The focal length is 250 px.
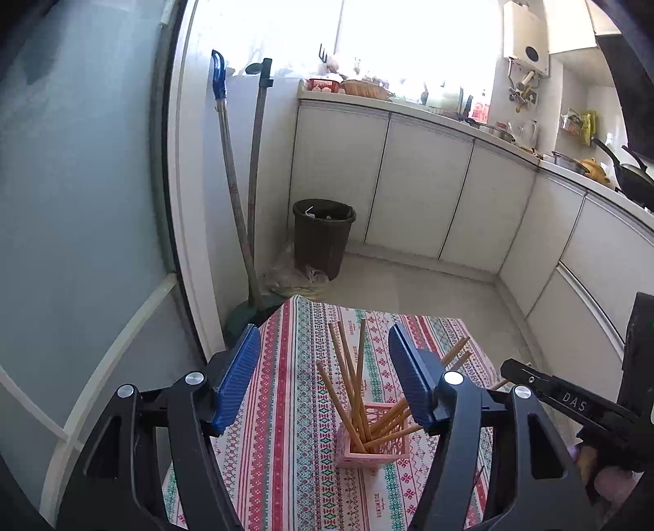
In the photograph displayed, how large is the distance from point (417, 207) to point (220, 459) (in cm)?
117.4

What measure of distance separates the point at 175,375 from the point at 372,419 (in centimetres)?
30.3

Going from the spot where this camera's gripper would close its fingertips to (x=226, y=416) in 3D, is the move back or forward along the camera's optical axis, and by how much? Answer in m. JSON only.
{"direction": "back", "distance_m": 0.059}

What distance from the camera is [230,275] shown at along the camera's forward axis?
0.700 meters

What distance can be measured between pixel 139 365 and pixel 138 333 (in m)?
0.043

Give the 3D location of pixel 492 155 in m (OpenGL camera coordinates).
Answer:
(0.772, 0.520, -0.902)

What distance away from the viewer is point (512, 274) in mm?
1067

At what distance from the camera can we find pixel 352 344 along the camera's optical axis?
0.482 metres

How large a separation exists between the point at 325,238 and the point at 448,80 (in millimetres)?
1146

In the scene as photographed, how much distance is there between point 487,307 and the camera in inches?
42.56

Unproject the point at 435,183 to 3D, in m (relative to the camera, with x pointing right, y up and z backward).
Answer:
(0.499, 0.381, -1.036)

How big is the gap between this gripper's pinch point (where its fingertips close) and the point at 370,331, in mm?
409

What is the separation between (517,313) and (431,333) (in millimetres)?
839

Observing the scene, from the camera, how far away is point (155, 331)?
261 mm

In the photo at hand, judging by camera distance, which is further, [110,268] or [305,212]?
[305,212]

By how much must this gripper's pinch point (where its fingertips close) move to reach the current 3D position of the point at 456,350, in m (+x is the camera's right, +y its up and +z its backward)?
(0.147, -0.060, -0.117)

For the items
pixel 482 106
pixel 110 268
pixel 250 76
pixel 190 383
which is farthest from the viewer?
pixel 482 106

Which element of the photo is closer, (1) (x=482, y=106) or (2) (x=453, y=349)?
(2) (x=453, y=349)

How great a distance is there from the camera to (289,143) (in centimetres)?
99.6

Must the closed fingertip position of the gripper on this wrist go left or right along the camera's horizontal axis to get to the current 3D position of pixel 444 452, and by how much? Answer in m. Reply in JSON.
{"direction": "right", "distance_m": 0.032}

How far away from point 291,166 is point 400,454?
3.765ft

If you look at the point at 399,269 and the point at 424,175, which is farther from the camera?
the point at 399,269

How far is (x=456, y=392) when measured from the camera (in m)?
0.068

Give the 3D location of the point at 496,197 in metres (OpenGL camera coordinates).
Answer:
(0.834, 0.340, -1.000)

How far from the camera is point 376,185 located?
109.6 cm

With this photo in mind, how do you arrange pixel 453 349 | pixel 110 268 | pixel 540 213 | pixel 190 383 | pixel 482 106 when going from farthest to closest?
pixel 482 106 → pixel 540 213 → pixel 453 349 → pixel 110 268 → pixel 190 383

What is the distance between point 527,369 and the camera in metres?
0.149
